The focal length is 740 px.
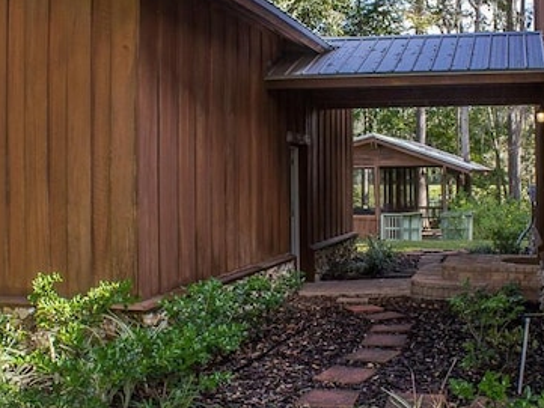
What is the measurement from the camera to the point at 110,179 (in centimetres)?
579

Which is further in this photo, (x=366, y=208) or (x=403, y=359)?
(x=366, y=208)

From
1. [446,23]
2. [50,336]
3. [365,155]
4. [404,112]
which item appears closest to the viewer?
[50,336]

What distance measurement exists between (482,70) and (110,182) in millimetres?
4539

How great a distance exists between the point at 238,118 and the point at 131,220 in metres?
2.51

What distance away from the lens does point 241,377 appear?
5534mm

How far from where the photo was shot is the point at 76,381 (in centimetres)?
414

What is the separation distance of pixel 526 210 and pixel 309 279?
1000 cm

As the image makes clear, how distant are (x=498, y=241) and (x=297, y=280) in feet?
19.9

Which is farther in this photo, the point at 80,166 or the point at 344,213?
the point at 344,213

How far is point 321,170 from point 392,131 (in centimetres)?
2221

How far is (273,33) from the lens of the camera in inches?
355

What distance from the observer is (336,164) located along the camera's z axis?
41.1 ft

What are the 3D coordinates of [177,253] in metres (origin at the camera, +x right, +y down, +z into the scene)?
(-0.81, 0.43, 6.39)

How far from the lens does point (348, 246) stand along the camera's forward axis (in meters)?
13.1

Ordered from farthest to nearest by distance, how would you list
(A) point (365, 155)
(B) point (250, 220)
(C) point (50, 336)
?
(A) point (365, 155) > (B) point (250, 220) > (C) point (50, 336)

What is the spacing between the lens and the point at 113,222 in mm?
5764

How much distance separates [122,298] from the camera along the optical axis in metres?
5.46

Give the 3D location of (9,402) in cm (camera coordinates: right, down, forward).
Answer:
(-143, 108, 413)

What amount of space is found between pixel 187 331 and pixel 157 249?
1488 mm

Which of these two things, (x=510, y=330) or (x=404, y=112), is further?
(x=404, y=112)

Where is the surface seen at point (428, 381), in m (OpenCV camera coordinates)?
(1.11, 1.26, 5.22)

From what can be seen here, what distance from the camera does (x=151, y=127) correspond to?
5.94 metres
